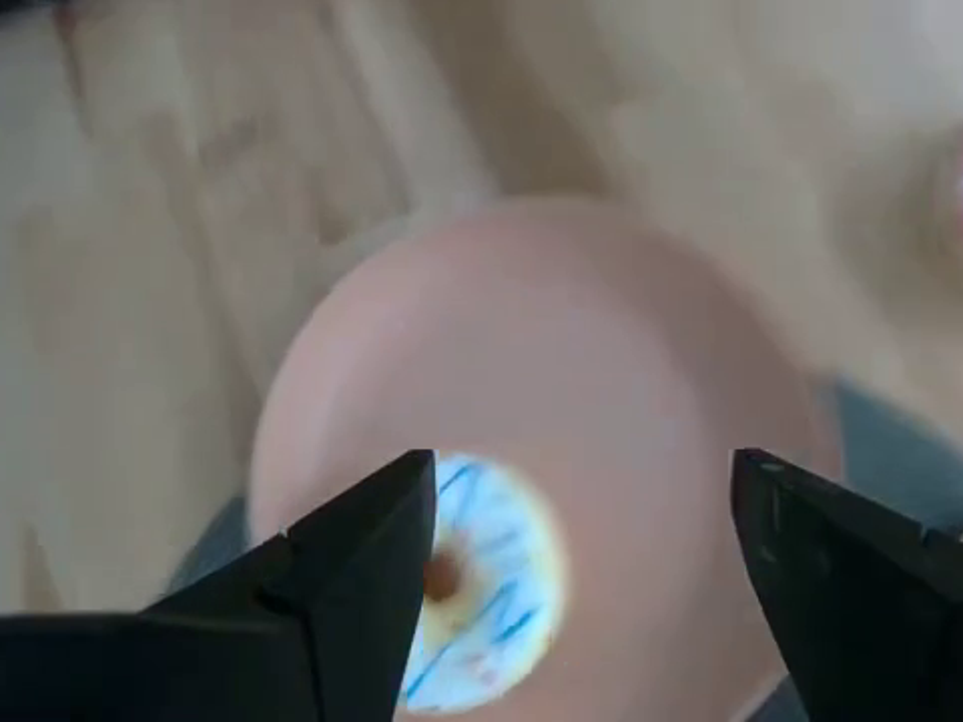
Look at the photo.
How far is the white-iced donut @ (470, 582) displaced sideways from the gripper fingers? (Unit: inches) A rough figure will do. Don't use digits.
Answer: one inch to the left
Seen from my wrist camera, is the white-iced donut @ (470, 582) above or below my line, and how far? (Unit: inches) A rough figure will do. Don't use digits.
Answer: three inches down
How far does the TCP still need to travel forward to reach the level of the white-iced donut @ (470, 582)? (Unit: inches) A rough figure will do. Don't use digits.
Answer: three inches
